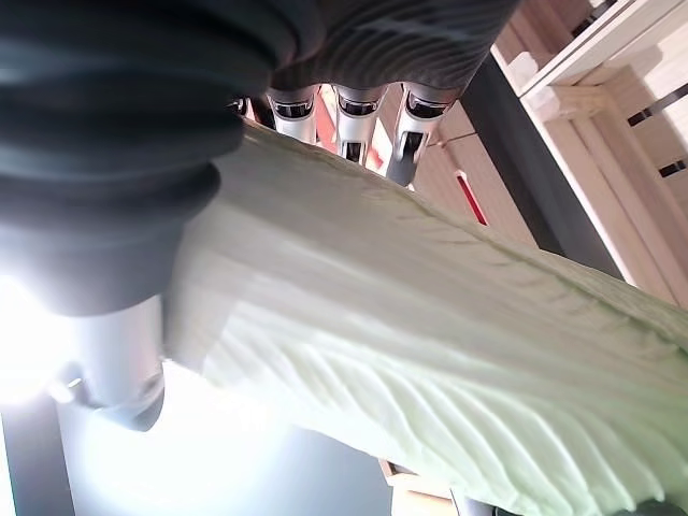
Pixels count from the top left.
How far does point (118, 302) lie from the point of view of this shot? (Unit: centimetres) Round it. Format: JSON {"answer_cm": 7}
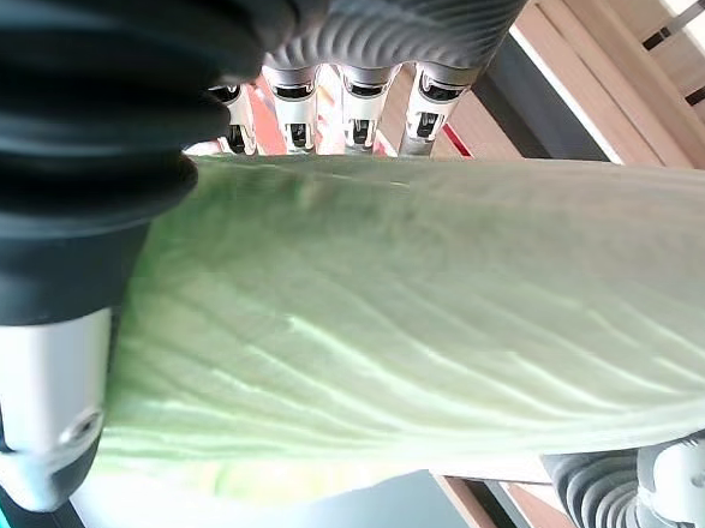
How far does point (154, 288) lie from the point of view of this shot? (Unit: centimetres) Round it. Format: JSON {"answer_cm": 9}
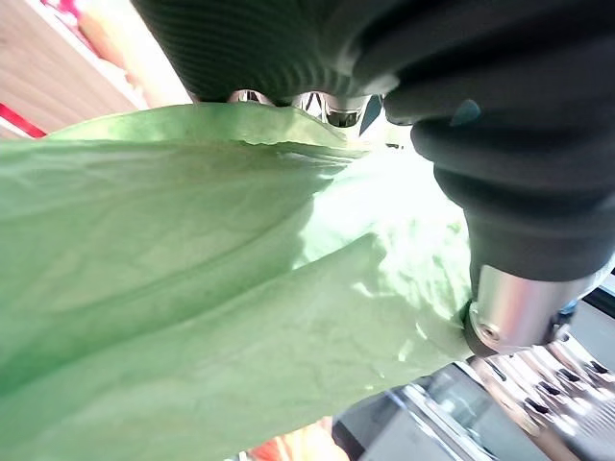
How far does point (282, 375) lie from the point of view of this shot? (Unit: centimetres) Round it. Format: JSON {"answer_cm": 9}
